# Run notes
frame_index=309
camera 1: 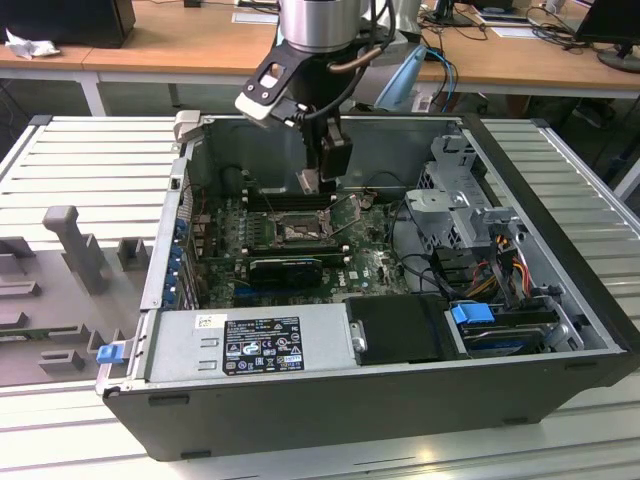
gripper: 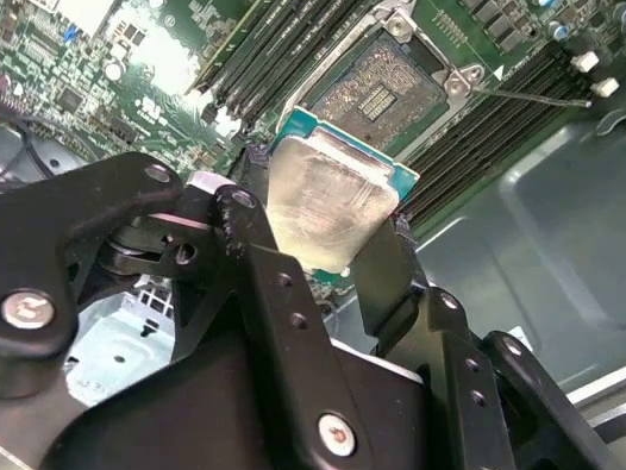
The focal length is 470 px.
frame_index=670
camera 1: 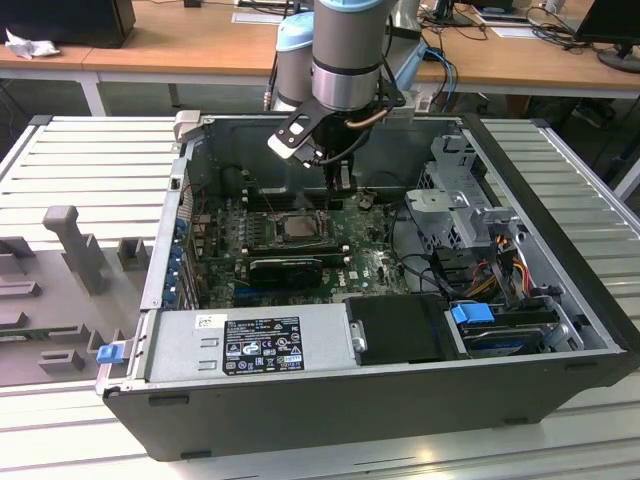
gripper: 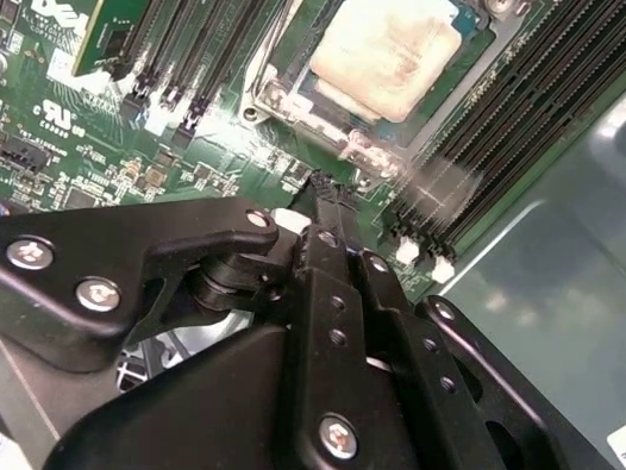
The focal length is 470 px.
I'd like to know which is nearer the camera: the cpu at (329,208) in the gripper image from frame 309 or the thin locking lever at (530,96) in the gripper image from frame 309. the cpu
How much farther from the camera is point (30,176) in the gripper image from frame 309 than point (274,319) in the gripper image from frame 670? 7.0 inches
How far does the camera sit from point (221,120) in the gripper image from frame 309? around 10.0 inches
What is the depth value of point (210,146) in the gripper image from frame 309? around 11.0 inches
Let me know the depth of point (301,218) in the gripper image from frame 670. around 5.4 inches
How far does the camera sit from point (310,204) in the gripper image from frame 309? around 5.8 inches
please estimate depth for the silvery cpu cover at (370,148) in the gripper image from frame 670 around 7.4 inches
